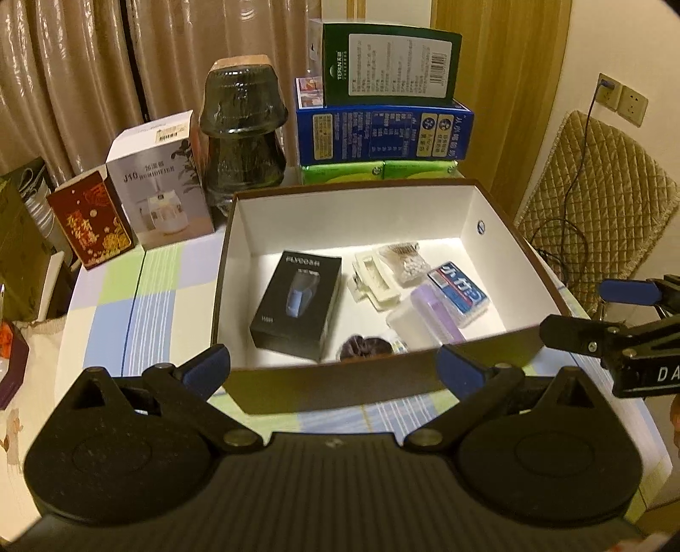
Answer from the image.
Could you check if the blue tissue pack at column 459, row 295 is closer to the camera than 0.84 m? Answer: yes
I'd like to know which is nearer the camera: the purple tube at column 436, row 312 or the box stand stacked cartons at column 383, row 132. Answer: the purple tube
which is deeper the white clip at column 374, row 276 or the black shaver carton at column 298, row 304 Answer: the white clip
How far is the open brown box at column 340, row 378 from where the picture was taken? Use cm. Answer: 25.2 cm
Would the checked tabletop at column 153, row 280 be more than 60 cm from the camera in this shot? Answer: no
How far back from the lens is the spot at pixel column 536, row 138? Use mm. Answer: 806 mm
